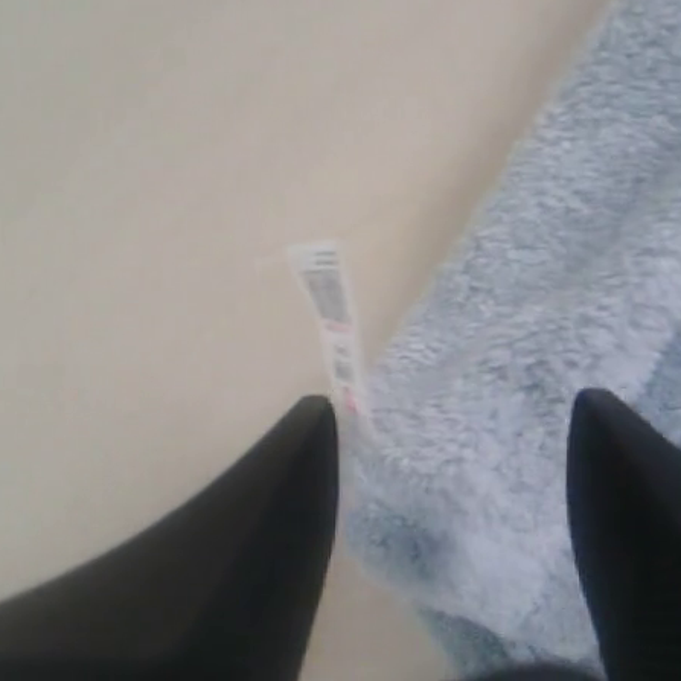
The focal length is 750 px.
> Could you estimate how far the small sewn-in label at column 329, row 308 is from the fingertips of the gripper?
around 4.4 in
